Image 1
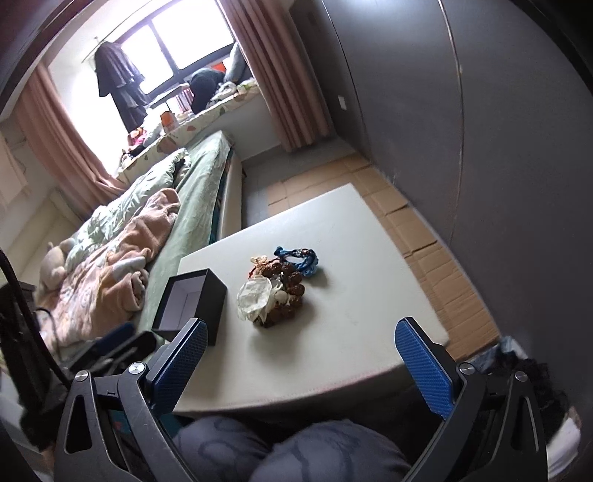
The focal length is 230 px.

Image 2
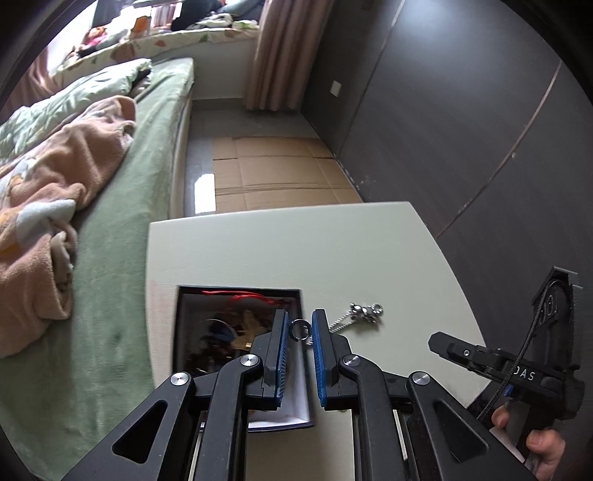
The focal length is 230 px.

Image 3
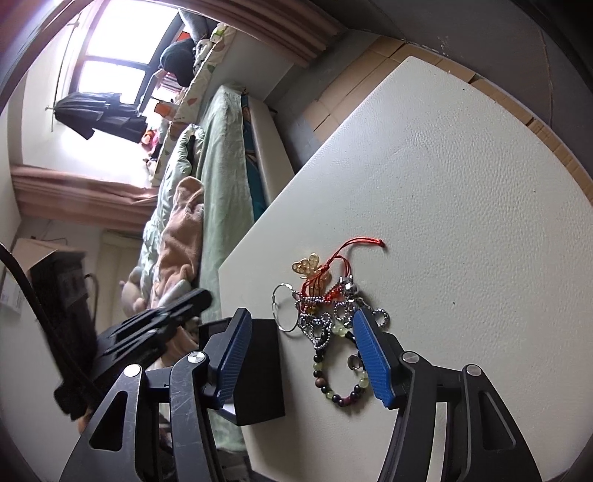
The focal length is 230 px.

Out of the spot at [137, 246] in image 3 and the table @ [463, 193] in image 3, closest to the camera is the table @ [463, 193] in image 3.
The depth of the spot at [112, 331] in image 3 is 148 mm.
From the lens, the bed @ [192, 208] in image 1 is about 719 mm away.
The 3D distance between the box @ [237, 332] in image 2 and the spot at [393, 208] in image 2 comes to 330 mm.
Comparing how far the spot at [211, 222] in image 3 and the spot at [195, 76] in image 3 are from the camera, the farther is the spot at [195, 76] in image 3.
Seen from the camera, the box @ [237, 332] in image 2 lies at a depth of 185 mm.
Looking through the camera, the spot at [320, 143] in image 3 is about 964 mm away.
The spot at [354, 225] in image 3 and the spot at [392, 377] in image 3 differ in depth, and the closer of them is the spot at [392, 377] in image 3.
